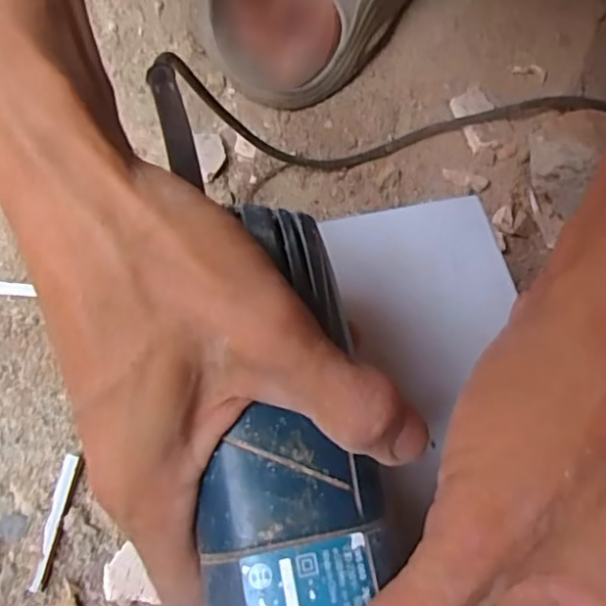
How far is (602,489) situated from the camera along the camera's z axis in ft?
0.461

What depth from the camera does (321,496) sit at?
16.7 cm

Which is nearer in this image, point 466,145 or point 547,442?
point 547,442

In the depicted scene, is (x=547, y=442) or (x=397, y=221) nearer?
(x=547, y=442)

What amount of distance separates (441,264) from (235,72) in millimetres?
204

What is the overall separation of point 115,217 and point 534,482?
124mm

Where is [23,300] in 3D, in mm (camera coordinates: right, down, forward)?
(-172, -2, 359)

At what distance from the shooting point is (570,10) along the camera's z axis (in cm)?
44.4

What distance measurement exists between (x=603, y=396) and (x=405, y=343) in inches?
4.83

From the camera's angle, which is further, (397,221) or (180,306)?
(397,221)

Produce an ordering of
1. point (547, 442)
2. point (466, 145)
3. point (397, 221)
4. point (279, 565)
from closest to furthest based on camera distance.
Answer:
point (547, 442) < point (279, 565) < point (397, 221) < point (466, 145)

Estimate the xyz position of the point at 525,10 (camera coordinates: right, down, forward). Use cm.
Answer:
(16.5, -21.7, 44.4)

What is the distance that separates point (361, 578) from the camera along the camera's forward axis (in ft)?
0.532

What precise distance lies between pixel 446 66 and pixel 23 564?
41.1 cm

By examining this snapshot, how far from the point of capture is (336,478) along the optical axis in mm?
170

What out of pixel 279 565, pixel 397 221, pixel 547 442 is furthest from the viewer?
pixel 397 221

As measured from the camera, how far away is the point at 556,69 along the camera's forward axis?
0.422 m

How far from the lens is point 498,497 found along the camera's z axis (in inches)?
5.62

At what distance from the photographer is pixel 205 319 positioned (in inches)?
6.06

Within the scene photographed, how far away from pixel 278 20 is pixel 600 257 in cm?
31.6

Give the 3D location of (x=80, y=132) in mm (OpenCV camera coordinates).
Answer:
(-60, -46, 158)

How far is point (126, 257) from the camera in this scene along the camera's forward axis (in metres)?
0.153

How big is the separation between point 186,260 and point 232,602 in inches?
3.71
